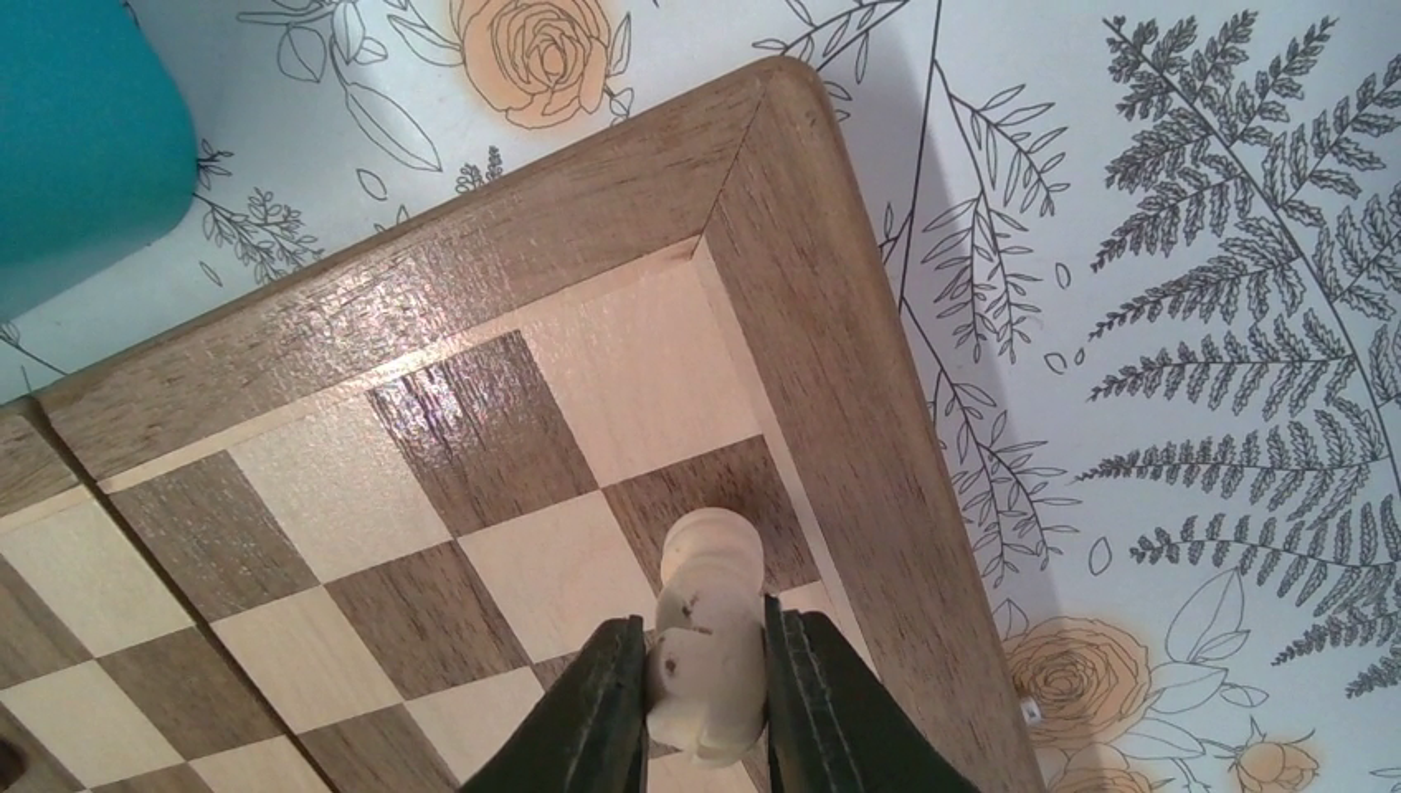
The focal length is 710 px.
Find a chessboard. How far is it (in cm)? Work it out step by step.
Position in the image: (382, 471)
Endpoints: (13, 430), (927, 425)
Span in the image = √((927 - 13)² + (430 - 425)²) = 914 px
Real span ≈ 16.0 cm
Distance from the camera = focal length × real span / span in the image = 710 × 16.0 / 914 = 12.4 cm
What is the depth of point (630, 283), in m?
0.109
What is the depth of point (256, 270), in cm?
13.9
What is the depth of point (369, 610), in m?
0.136
